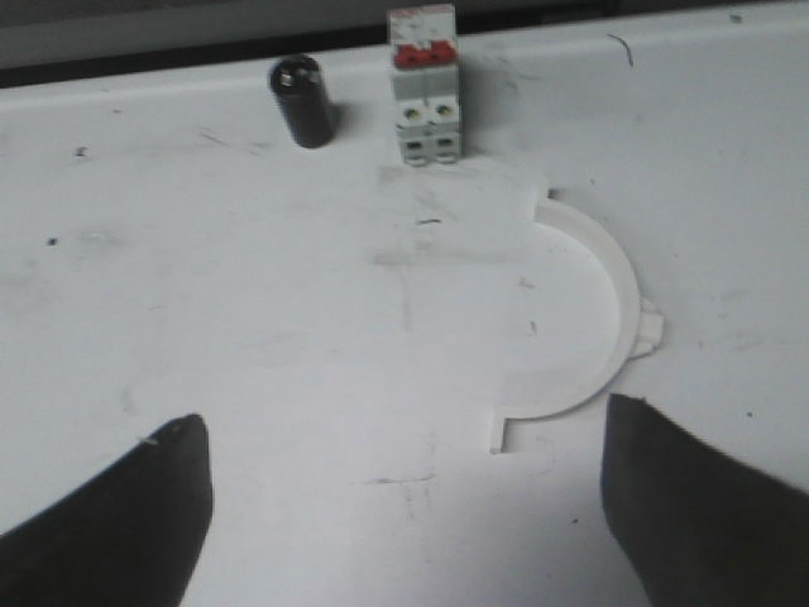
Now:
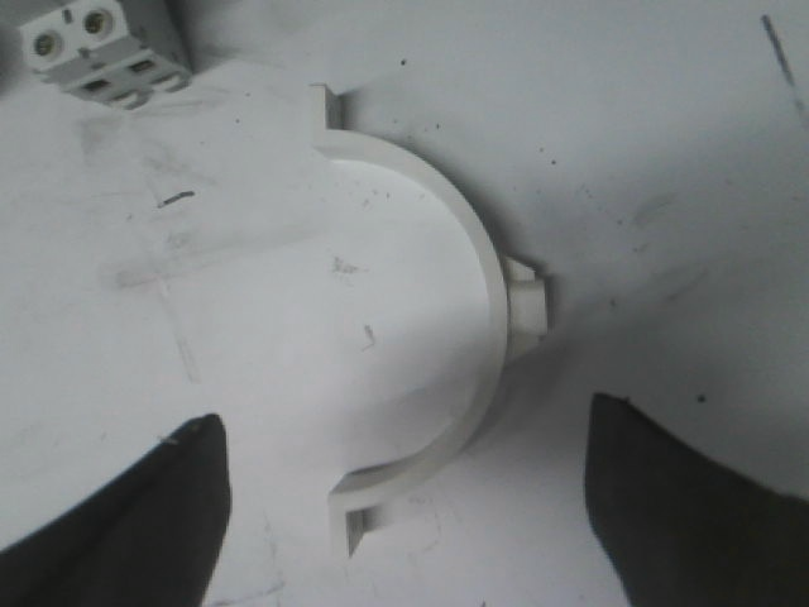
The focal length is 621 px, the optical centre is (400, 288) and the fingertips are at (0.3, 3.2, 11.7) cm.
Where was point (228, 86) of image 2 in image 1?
[479, 169]
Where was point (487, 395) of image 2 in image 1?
[608, 375]
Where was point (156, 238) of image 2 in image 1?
[408, 241]
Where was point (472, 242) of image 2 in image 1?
[615, 288]
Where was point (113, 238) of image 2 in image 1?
[381, 234]
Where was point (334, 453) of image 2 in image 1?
[491, 393]
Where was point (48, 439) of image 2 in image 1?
[295, 344]
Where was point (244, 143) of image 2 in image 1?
[481, 201]
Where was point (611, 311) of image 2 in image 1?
[698, 348]
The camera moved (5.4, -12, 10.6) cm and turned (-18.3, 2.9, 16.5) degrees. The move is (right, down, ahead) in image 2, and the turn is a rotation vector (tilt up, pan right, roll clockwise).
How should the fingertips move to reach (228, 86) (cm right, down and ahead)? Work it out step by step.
Same point in image 1: (479, 169)
Lens distortion: small
Corrected for the turn = (479, 169) rotated by (18.3, -2.9, -16.5) degrees = (383, -71)
Disparity in y = -71 - 86 = -157 px
Pixels from centre = -71 - 288 = -359 px
Depth = (focal length * move down - pixels from centre * move ahead) / disparity = (621 * (-12) - (-359) * 10.6) / (-157) = (-7452 - (-3805.4)) / (-157) = -3646.6 / (-157) = 23.2 cm
Right of the camera = (x - centre x) * depth / focal length = (228 - 400) * 23.2 / 621 = -6.4 cm
Down from the camera = (y - centre y) * depth / focal length = (86 - 288) * 23.2 / 621 = -7.5 cm
Offset = (right, down, depth) - fingertips = (-6.4, -7.5, 23.2) - (0.3, 3.2, 11.7) = (-6.7, -10.7, 11.5) cm
If I closed now, would that point be between the fingertips? no
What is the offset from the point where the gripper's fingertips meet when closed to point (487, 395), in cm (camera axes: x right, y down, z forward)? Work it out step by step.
Same point in image 1: (608, 375)
Lens distortion: small
Corrected for the turn = (608, 375) rotated by (18.3, -2.9, -16.5) degrees = (565, 119)
Disparity in y = 119 - 395 = -276 px
Pixels from centre = 119 - 288 = -169 px
Depth = (focal length * move down - pixels from centre * move ahead) / disparity = (621 * (-12) - (-169) * 10.6) / (-276) = (-7452 - (-1791.4)) / (-276) = -5660.6 / (-276) = 20.5 cm
Right of the camera = (x - centre x) * depth / focal length = (487 - 400) * 20.5 / 621 = 2.9 cm
Down from the camera = (y - centre y) * depth / focal length = (395 - 288) * 20.5 / 621 = 3.5 cm
Offset = (right, down, depth) - fingertips = (2.9, 3.5, 20.5) - (0.3, 3.2, 11.7) = (2.6, 0.3, 8.8) cm
If I closed now, would that point be between the fingertips? no
